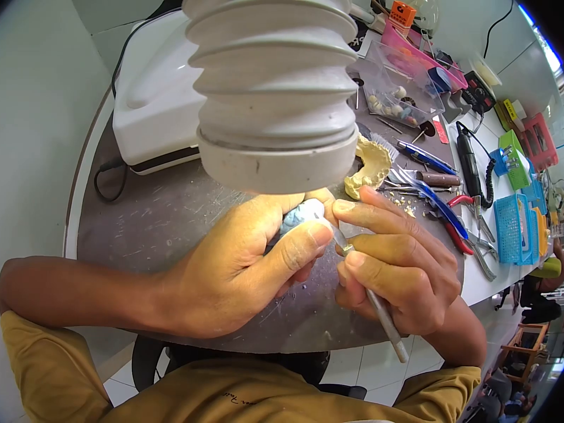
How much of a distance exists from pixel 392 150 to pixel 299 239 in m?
0.17

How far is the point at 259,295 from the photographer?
0.336 ft

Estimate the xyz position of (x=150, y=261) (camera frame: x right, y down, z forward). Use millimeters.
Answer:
(-114, 43, 159)

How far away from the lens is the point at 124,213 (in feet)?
0.53

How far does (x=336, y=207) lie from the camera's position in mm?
129

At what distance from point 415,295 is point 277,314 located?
12.3 centimetres

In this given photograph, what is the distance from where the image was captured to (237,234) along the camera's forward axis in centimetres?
10.8

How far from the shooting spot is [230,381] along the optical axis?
25.3cm

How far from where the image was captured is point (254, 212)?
0.11 metres

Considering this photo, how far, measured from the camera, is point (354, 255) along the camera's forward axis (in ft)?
0.38

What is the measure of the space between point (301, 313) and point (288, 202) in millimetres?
109

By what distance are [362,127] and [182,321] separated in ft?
0.83

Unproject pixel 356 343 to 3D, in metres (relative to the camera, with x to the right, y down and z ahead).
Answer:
(0.077, 0.129, 0.177)

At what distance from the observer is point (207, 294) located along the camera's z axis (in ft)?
0.33

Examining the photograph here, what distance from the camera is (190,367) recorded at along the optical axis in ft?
0.97

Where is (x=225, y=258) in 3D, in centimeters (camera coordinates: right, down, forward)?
(-2.8, 2.4, 10.4)
